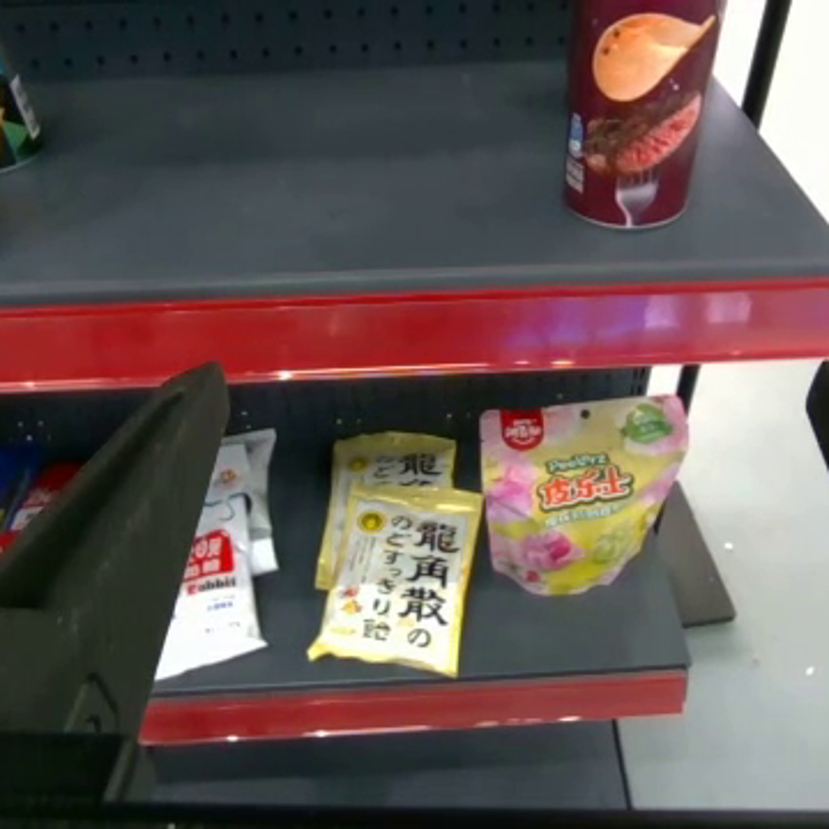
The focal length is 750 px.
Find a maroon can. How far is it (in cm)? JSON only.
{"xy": [645, 44], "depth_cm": 32.7}
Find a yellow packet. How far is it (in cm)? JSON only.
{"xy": [394, 606], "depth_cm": 70.6}
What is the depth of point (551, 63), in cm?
57.4
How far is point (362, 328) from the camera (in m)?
0.356
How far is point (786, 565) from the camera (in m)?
1.416
